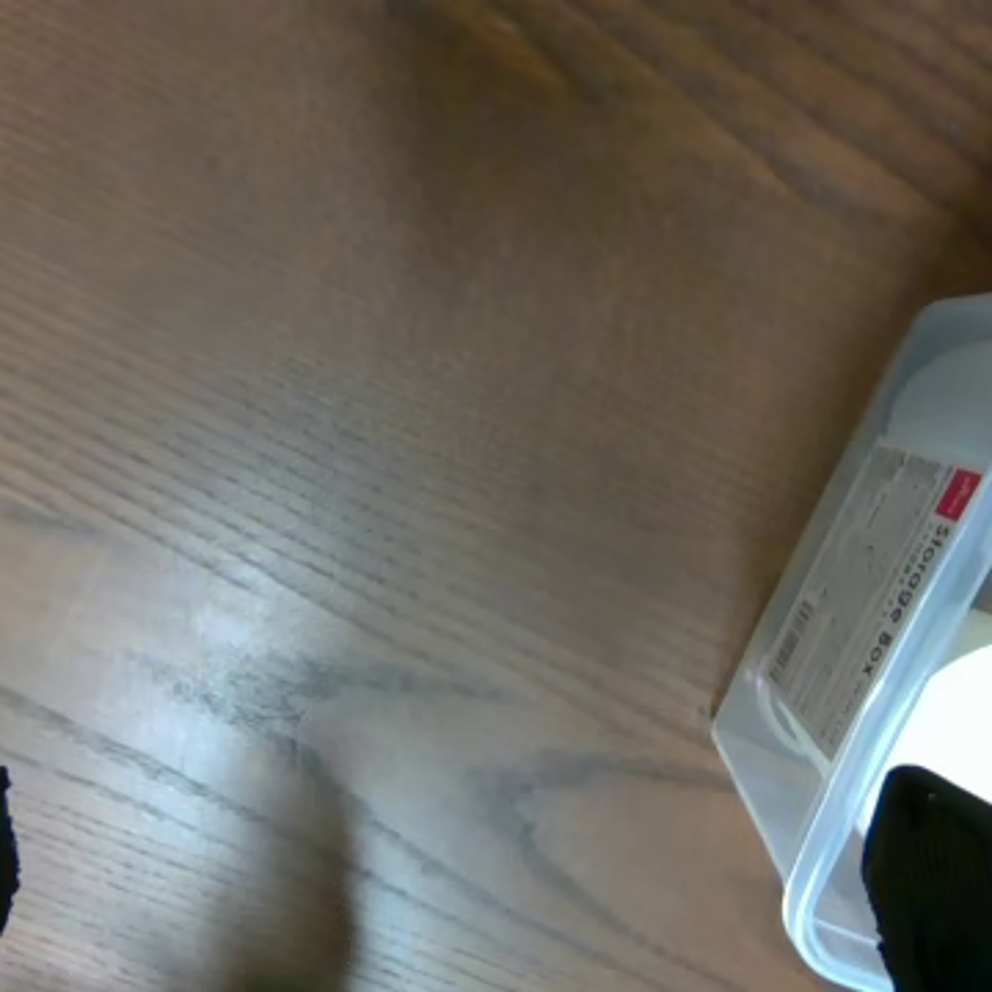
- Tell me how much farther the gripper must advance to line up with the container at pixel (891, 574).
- Around 12.0 cm forward.
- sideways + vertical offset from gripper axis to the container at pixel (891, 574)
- The alignment correction needed for the container at pixel (891, 574) in gripper coordinates is 11.6 cm to the right and 4.3 cm down.
